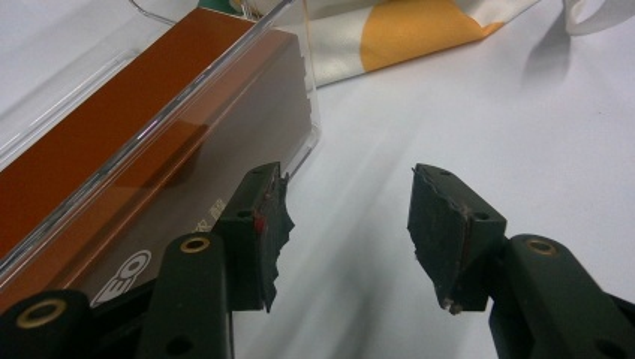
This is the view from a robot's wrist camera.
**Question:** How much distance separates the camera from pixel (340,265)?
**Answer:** roughly 13.2 centimeters

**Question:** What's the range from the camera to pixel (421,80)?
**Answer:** roughly 17.9 centimeters

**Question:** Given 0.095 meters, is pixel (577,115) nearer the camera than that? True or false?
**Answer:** false

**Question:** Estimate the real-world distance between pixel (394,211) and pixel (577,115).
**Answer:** roughly 10.5 centimeters

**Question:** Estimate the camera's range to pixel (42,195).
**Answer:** roughly 8.8 centimeters

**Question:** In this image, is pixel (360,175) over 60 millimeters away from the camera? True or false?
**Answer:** true

